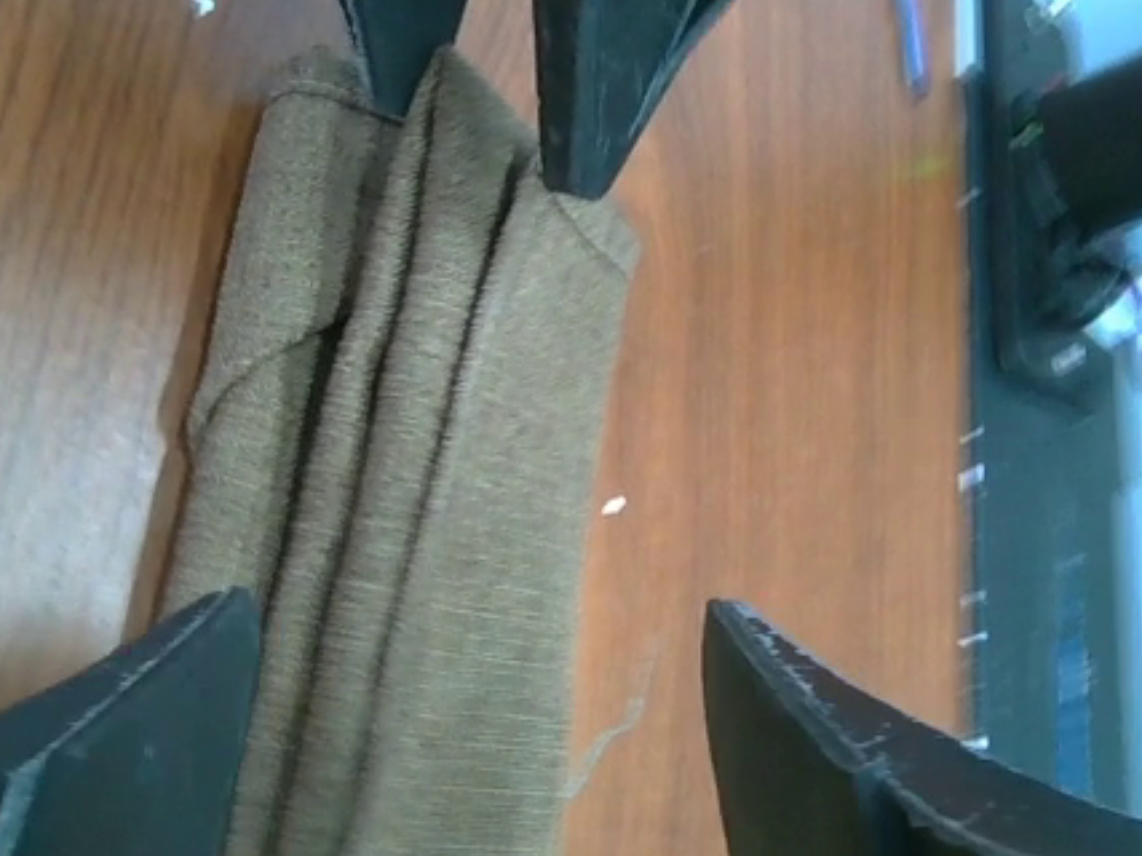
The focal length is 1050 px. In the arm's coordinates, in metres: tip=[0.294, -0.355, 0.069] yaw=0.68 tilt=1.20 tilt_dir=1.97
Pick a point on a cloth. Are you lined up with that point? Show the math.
Cloth: at (410, 576)
Where the gripper would land if it went straight down: (368, 638)
Error right in the image ~ 0.008 m
Error up in the image ~ 0.012 m
Image right, in the arm's axes = (cos(yaw), sin(yaw)) = (cos(0.68), sin(0.68)) = (0.778, 0.629)
Image up, in the arm's axes = (-sin(yaw), cos(yaw)) = (-0.629, 0.778)
Move = error right * image right + error up * image up = 0.008 * (0.778, 0.629) + 0.012 * (-0.629, 0.778) = (-0.001, 0.014) m
Goal = tip + move = (0.294, -0.355) + (-0.001, 0.014) = (0.293, -0.341) m
Length of the move = sqrt((-0.001)**2 + 0.014**2) = 0.014 m
Lined up (within 0.02 m)? 0.014 < 0.02, so yes
